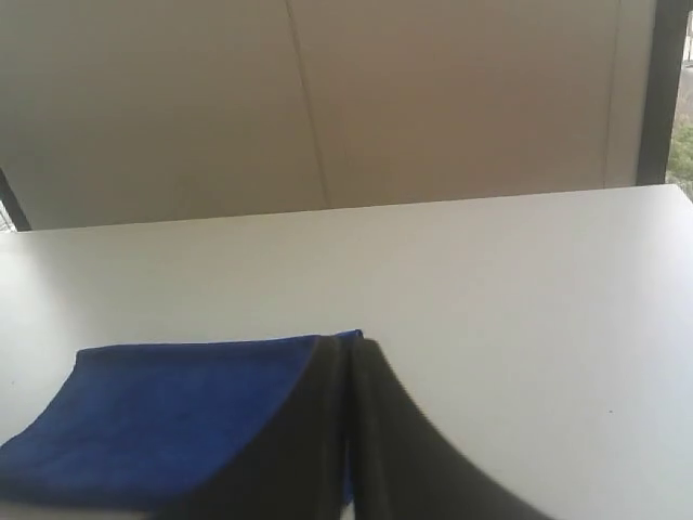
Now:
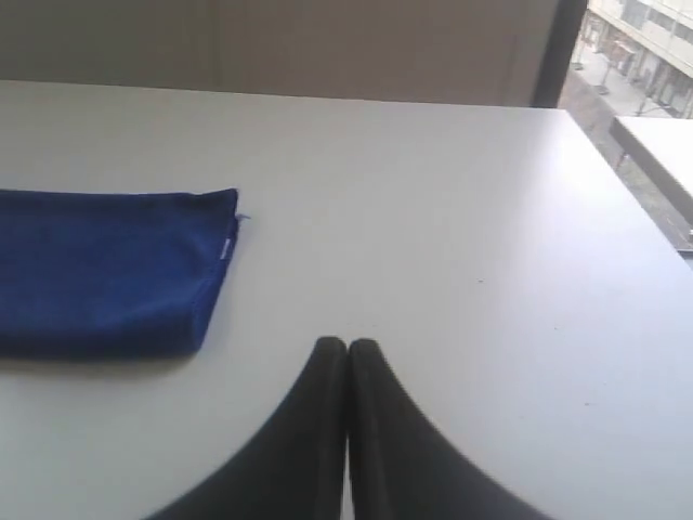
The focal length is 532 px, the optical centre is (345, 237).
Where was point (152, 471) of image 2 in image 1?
out of view
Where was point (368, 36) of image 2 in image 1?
[462, 136]
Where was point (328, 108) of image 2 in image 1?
[433, 216]
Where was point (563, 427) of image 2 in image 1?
out of view
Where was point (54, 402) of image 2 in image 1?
out of view
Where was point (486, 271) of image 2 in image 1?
[614, 400]
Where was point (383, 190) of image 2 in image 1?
[497, 307]
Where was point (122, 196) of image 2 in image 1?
[267, 342]
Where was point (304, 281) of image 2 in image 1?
[434, 422]
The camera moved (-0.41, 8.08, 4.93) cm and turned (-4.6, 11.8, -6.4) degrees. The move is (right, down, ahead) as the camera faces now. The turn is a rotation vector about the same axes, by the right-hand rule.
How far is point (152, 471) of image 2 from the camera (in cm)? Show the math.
Same point in image 1: out of view, so can't triangulate
Depth ~ 26.3 cm
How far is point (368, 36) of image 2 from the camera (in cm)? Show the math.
Same point in image 1: (462, 136)
Lens distortion: small
Without the rotation = (462, 136) rotated by (4.6, -11.8, 6.4) degrees = (365, 102)
Shift in y = 102 - 36 = 66 px
Pixels from centre = 102 - 237 = -135 px
Depth = (focal length * move down - pixels from centre * move ahead) / shift = (532 * 8.08 - (-135) * 4.93) / 66 = (4298.56 - (-665.55)) / 66 = 4964.11 / 66 = 75.2 cm
